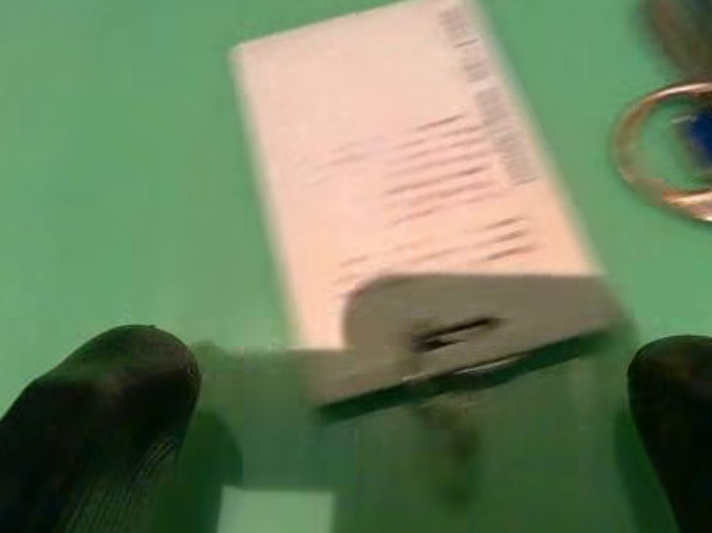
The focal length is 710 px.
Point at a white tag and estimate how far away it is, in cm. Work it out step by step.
Pixel: (399, 151)
Endpoints: (267, 203), (532, 126)
Apparent size = sqrt((532 - 267)^2 + (203 - 126)^2) = 276 px
Physical size ≈ 4.7 cm
Depth = focal length * physical size / apparent size = 710 * 4.7 / 276 = 12.1 cm
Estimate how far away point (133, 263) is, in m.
0.12
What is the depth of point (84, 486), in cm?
6.7
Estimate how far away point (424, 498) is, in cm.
10.5
